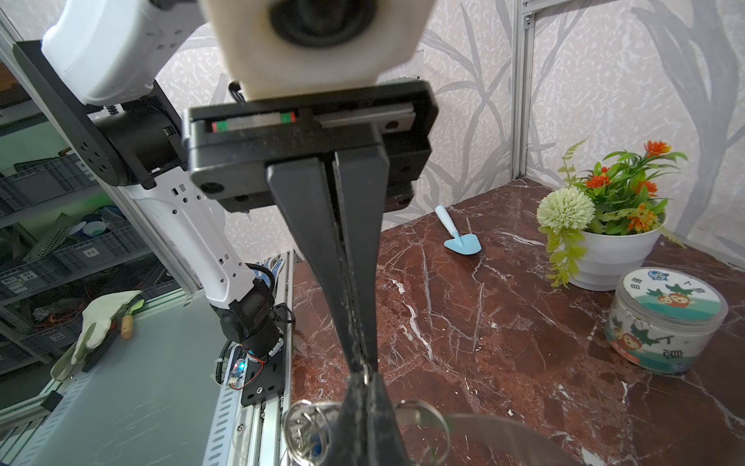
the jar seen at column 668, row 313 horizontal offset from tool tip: Right 335 mm.
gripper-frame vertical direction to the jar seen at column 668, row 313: Down.
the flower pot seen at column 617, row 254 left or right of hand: Right.
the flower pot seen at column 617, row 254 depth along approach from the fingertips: 245 mm.
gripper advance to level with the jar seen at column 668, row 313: 153 mm.
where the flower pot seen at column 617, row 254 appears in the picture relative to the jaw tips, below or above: Above.
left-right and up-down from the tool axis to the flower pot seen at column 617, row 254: Right 354 mm, then down 98 mm.
